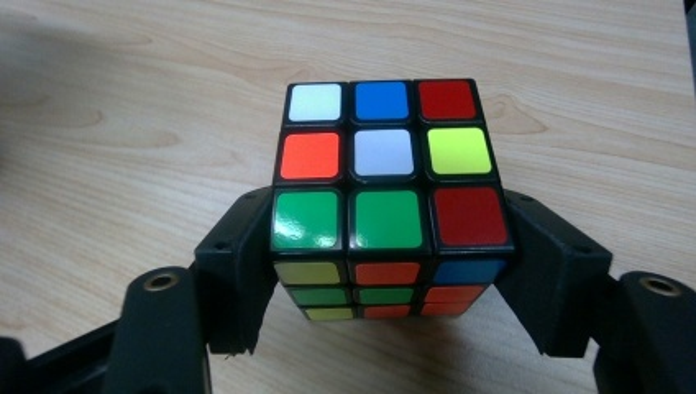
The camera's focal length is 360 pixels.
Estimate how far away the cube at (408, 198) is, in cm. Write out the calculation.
Real size ≈ 5.1 cm
Endpoints: (275, 203), (501, 195)
Apparent size = √((501 - 275)² + (203 - 195)²) = 226 px
Depth = focal length × real size / apparent size = 360 × 5.1 / 226 = 8.1 cm
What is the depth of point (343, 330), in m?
0.122
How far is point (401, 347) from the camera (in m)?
0.118
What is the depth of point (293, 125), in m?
0.092
